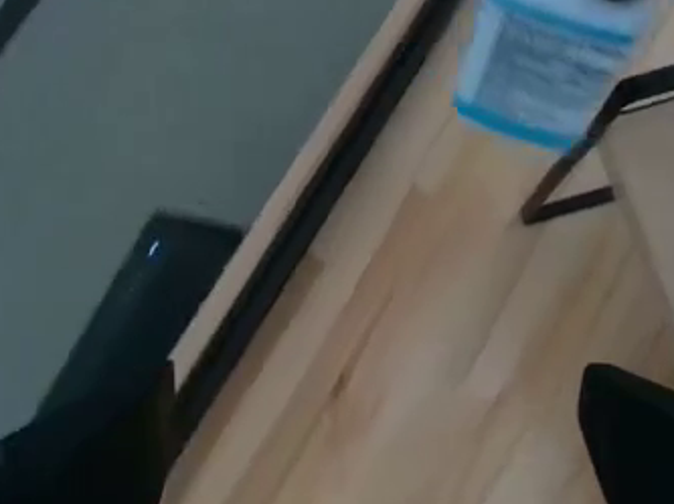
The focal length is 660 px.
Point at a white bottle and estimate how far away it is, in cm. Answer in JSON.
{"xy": [555, 35], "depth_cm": 18.7}
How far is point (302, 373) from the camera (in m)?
0.43
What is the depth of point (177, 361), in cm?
42.8
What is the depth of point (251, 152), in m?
1.35
